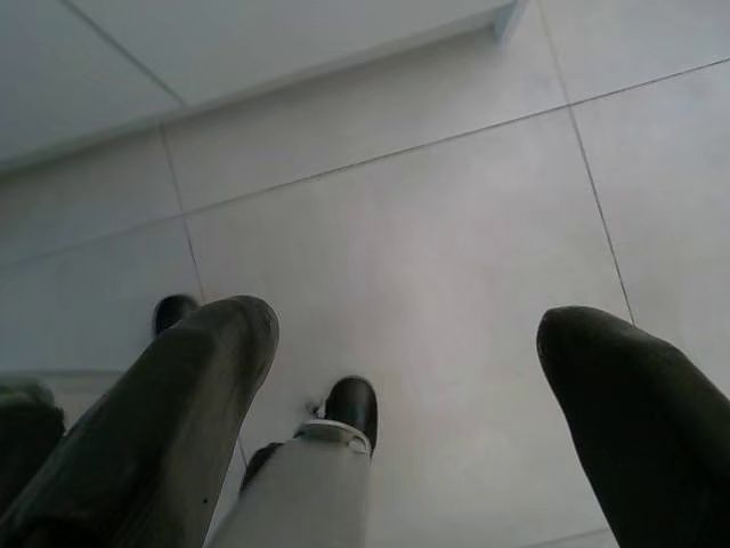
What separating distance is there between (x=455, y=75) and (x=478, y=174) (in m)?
0.14

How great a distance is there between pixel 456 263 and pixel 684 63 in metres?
0.40

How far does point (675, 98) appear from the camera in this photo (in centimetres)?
61.7

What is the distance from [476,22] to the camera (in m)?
0.62

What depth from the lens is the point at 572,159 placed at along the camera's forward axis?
0.62m

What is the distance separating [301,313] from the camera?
0.64m

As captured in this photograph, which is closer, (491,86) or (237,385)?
(237,385)

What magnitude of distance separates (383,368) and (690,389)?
0.58 metres

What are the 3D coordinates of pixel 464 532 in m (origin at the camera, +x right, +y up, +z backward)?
(0.136, -0.361, -0.630)

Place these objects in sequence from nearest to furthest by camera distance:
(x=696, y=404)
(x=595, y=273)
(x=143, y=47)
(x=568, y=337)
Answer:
(x=696, y=404)
(x=568, y=337)
(x=143, y=47)
(x=595, y=273)

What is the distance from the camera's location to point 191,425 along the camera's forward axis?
62 mm

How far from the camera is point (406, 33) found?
1.962ft

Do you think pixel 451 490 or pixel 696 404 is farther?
pixel 451 490

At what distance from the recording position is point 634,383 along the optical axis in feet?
0.23

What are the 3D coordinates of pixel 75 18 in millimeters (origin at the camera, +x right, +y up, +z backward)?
(-260, 224, -415)

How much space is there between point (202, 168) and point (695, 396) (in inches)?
26.05

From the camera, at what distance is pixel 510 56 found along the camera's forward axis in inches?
24.61

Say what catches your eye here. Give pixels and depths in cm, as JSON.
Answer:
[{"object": "tiled floor", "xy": [434, 227], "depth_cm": 63.0}]
